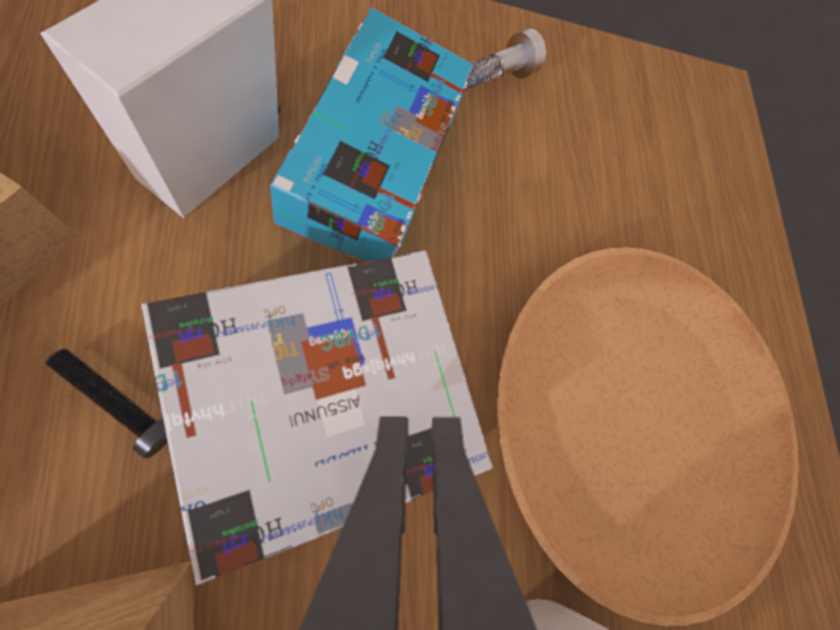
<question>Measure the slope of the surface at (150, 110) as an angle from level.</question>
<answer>about 90 deg</answer>
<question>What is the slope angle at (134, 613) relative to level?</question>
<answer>about 90 deg</answer>
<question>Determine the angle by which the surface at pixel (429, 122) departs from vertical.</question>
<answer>about 90 deg</answer>
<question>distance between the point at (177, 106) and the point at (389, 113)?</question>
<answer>about 8.1 cm</answer>
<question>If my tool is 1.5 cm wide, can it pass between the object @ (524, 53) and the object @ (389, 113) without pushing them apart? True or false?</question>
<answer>false</answer>
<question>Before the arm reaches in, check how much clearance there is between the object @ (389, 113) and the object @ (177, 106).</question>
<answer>about 1.6 cm</answer>
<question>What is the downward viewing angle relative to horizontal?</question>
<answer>about 69 deg</answer>
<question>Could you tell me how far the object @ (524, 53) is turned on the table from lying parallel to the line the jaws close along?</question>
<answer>about 35 deg</answer>
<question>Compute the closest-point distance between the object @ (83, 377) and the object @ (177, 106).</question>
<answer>about 6.4 cm</answer>
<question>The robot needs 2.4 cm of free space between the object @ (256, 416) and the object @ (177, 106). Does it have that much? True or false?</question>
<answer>true</answer>
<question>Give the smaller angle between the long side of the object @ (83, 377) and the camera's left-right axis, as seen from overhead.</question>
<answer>about 38 deg</answer>
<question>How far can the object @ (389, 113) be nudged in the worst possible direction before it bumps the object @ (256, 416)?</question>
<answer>about 0.6 cm</answer>
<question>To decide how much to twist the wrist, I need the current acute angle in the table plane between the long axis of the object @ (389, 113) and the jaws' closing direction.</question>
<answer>about 70 deg</answer>
